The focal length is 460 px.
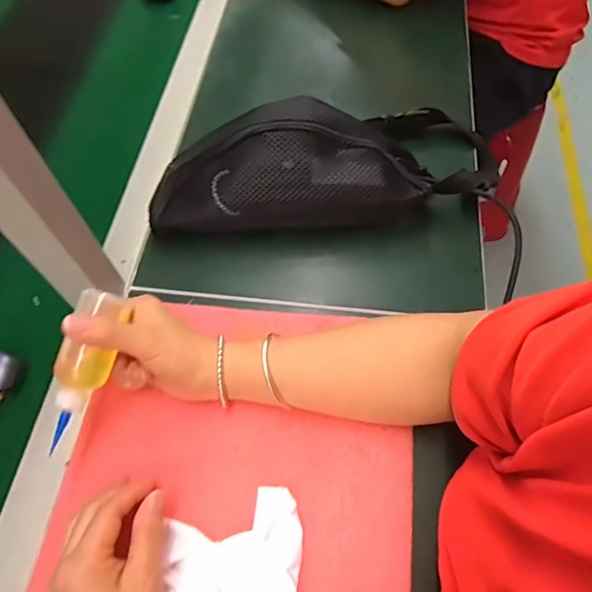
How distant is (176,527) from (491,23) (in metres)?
0.871

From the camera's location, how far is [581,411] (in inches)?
6.73

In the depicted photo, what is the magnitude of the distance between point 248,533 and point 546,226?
1.405m

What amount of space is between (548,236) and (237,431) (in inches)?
53.57

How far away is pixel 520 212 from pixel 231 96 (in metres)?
1.106

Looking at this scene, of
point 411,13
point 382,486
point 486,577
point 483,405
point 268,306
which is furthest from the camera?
point 411,13

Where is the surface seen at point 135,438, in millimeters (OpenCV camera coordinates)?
(-134, 120, 379)

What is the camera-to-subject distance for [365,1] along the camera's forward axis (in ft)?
2.296

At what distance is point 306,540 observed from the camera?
0.325 meters

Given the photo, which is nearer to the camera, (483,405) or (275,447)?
(483,405)

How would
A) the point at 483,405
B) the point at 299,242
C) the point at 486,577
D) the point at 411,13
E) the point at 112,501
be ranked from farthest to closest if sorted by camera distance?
the point at 411,13 > the point at 299,242 > the point at 112,501 > the point at 483,405 > the point at 486,577

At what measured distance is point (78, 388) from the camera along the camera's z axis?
0.330 metres

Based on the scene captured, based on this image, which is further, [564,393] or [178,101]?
[178,101]

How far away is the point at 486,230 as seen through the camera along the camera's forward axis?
131.2 cm

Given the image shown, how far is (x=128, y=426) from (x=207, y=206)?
222 mm

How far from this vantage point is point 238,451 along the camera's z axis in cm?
36.5

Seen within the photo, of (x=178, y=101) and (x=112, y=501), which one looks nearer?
(x=112, y=501)

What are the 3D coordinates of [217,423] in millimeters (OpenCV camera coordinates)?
(-65, 107, 377)

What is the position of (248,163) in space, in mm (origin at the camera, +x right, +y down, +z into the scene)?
(-46, -127, 461)

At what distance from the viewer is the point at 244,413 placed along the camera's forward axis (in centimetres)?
37.8

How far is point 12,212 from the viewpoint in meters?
0.327

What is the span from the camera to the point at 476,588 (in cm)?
21.3
